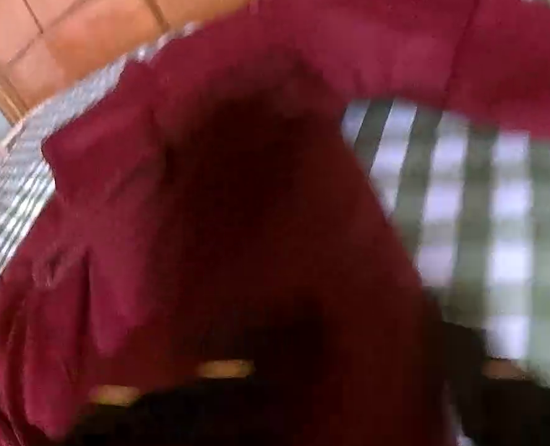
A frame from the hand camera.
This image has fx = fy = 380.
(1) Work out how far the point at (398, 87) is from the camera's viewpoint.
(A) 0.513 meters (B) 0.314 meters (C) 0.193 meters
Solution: C
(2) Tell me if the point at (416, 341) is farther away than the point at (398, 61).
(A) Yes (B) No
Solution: B
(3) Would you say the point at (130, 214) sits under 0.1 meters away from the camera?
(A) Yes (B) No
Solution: B
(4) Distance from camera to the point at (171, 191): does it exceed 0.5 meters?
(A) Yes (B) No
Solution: B
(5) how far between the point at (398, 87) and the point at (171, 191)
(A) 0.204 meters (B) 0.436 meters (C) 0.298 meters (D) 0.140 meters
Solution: D
